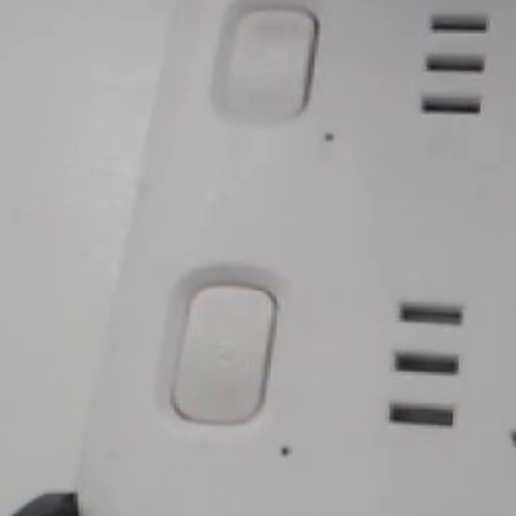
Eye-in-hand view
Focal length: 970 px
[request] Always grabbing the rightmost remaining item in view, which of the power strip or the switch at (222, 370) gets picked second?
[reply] The switch
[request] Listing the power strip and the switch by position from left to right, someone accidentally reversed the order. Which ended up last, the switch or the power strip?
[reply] The switch
